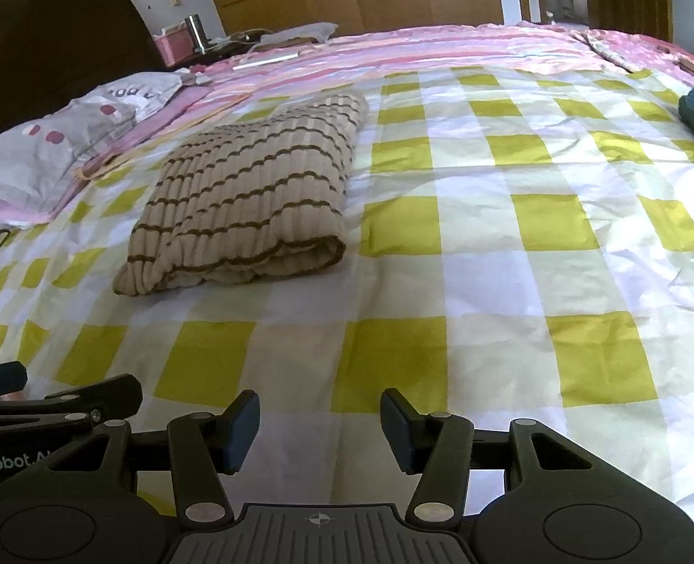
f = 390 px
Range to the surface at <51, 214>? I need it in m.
about 0.470 m
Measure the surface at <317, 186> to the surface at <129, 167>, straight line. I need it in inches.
about 18.2 in
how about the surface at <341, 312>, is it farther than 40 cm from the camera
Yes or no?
no
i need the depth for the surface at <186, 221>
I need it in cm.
about 26.2 cm
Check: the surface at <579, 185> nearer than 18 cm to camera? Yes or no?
no
